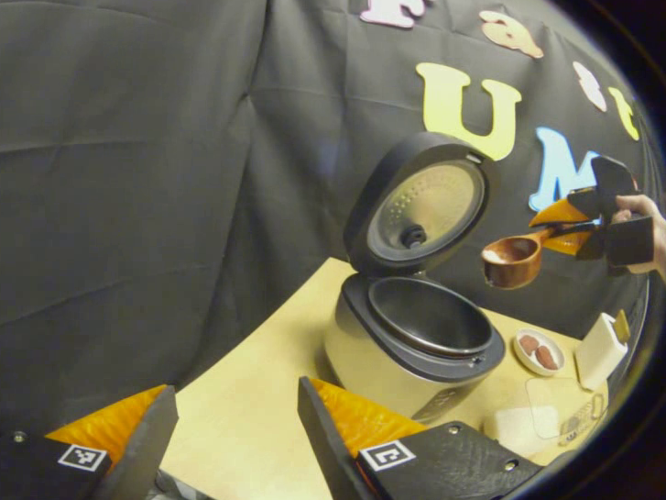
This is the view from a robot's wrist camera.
Given the spot at 420,399 and the spot at 336,169, return the one farther from the camera.
The spot at 336,169
What's the range from the camera to the table seen at 245,423, in centimeters?
31.2 cm
Tell me the distance from the viewpoint to the spot at 184,92. [centimeters]
58.7 cm
